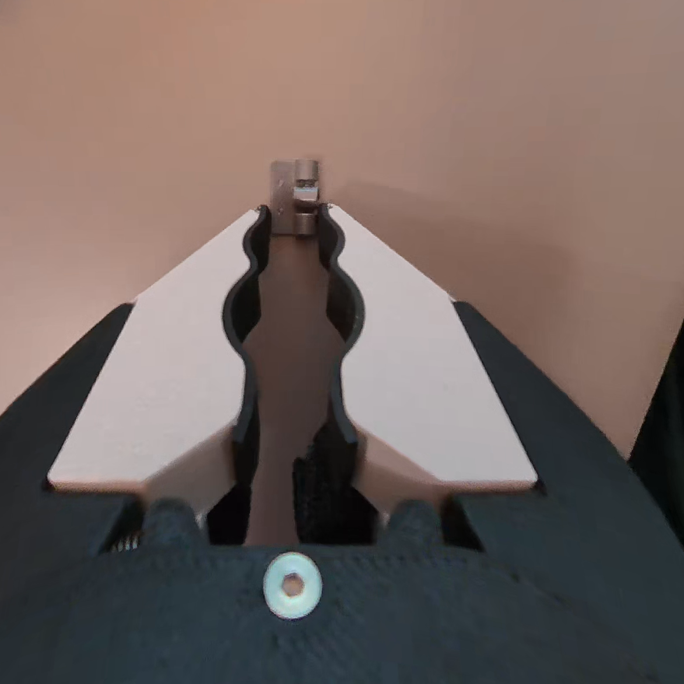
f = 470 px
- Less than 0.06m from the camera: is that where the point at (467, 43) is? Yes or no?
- No
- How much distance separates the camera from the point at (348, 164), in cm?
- Roughly 14.7cm
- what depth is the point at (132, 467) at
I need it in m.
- Roughly 0.066m
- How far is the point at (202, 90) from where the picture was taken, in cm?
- Roughly 13.5cm
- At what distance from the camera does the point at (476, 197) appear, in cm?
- Roughly 15.6cm
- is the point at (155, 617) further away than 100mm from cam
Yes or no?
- No
